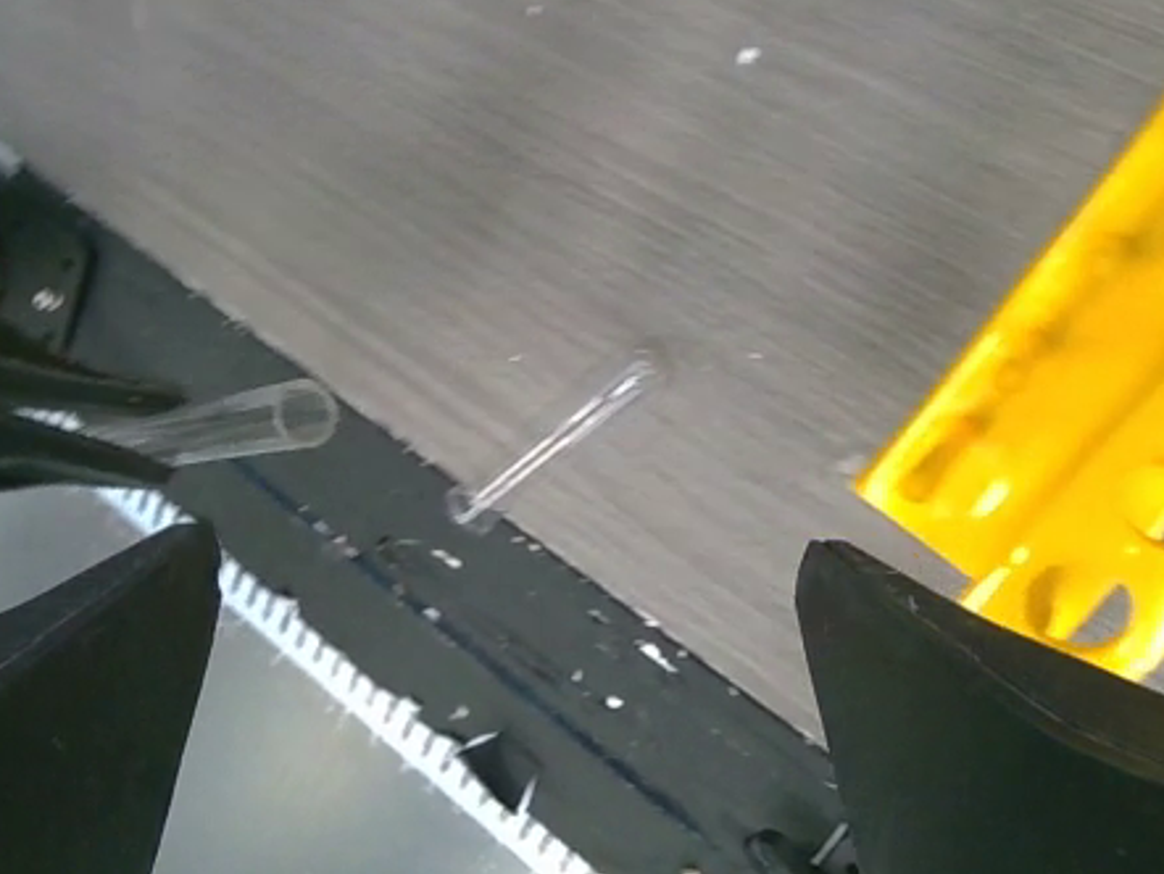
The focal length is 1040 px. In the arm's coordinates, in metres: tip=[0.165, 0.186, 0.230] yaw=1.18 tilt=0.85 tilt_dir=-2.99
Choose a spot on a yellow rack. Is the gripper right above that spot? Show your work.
Yellow rack: at (1031, 472)
Spot straight below the gripper: (850, 384)
Error right in the picture ≈ 0.057 m
Error up in the picture ≈ -0.020 m
Picture right, in the arm's axes = (cos(yaw), sin(yaw)) = (cos(1.18), sin(1.18)) = (0.381, 0.925)
Picture up, in the arm's axes = (-sin(yaw), cos(yaw)) = (-0.925, 0.381)
Move = error right · picture right + error up · picture up = 0.057 · (0.381, 0.925) + (-0.020) · (-0.925, 0.381) = (0.040, 0.045) m
Target = tip + move = (0.165, 0.186) + (0.040, 0.045) = (0.205, 0.231) m
Distance to move = √(0.040² + 0.045²) = 0.060 m
Lined up (within 0.02 m)? 0.060 ≥ 0.02, so no
